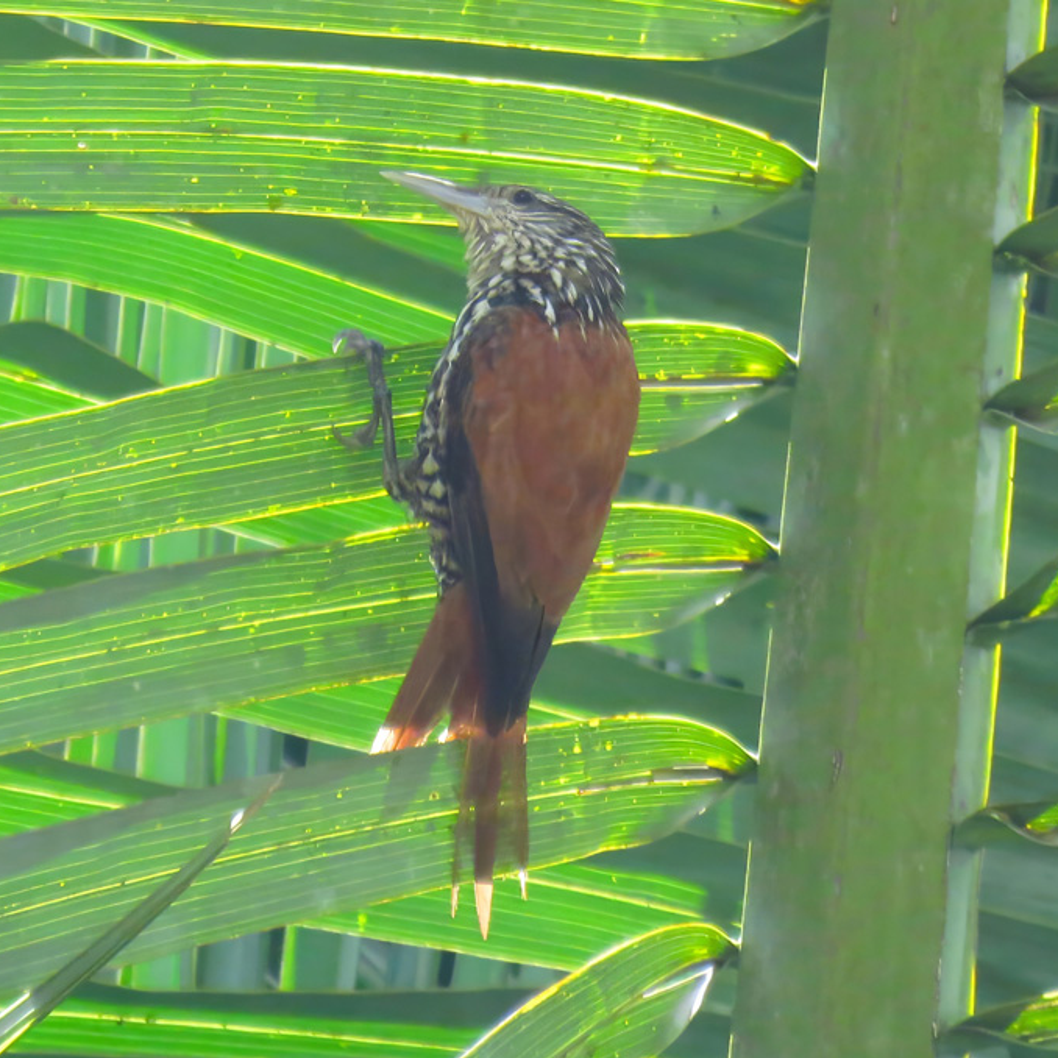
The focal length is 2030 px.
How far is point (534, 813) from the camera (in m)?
0.482
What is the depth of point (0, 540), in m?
0.450
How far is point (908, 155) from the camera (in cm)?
47.5
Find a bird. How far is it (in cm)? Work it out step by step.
Pixel: (504, 486)
Edge pixels: (482, 935), (532, 188)
Size in the image = sqrt((532 - 482)^2 + (935 - 188)^2) = 749 px
Actual size: about 19.8 cm
Depth = focal length * actual size / size in the image = 2030 * 19.8 / 749 = 53.7 cm
